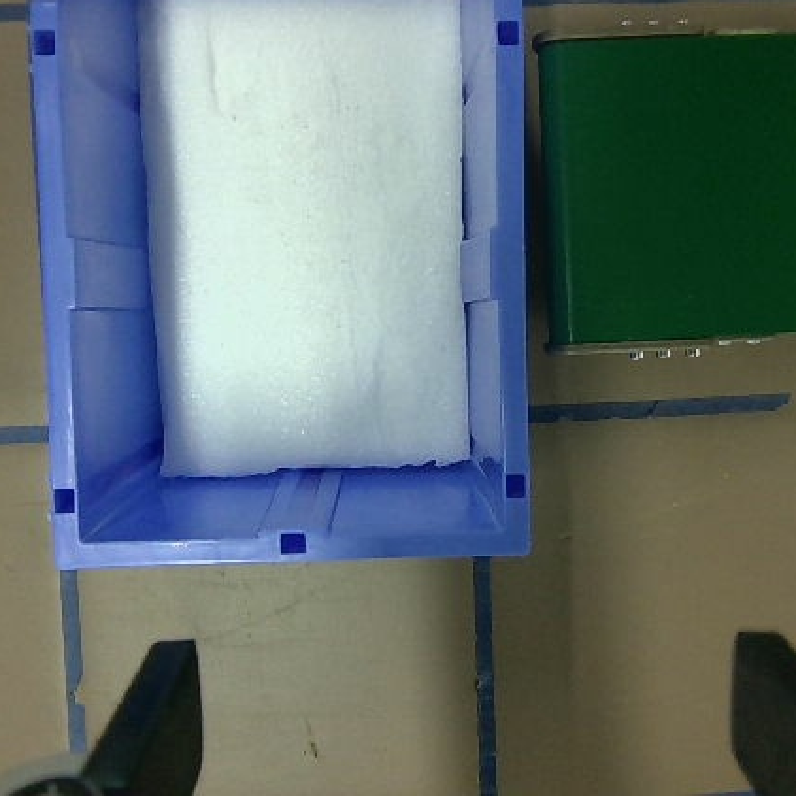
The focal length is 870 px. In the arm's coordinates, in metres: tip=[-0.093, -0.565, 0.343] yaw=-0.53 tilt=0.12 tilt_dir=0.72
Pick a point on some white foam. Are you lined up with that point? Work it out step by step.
White foam: at (300, 112)
Where the gripper would land: (399, 450)
Gap right in the picture ≈ -0.049 m
Gap up in the picture ≈ 0.182 m
Picture right, in the arm's axes = (cos(yaw), sin(yaw)) = (cos(-0.53), sin(-0.53)) = (0.863, -0.506)
Picture up, in the arm's axes = (-sin(yaw), cos(yaw)) = (0.506, 0.863)
Move = gap right × picture right + gap up × picture up = -0.049 × (0.863, -0.506) + 0.182 × (0.506, 0.863) = (0.050, 0.182) m
Goal = tip + move = (-0.093, -0.565) + (0.050, 0.182) = (-0.043, -0.383) m
Length of the move = √(0.050² + 0.182²) = 0.189 m
Lined up (within 0.02 m)? 0.189 ≥ 0.02, so no
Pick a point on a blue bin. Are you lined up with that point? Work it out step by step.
Blue bin: at (119, 514)
Where the gripper would land: (399, 450)
Gap right in the picture ≈ -0.134 m
Gap up in the picture ≈ -0.019 m
Picture right, in the arm's axes = (cos(yaw), sin(yaw)) = (cos(-0.53), sin(-0.53)) = (0.863, -0.506)
Picture up, in the arm's axes = (-sin(yaw), cos(yaw)) = (0.506, 0.863)
Move = gap right × picture right + gap up × picture up = -0.134 × (0.863, -0.506) + (-0.019) × (0.506, 0.863) = (-0.125, 0.051) m
Goal = tip + move = (-0.093, -0.565) + (-0.125, 0.051) = (-0.218, -0.514) m
Length of the move = √((-0.125)² + 0.051²) = 0.135 m
Lined up (within 0.02 m)? 0.135 ≥ 0.02, so no
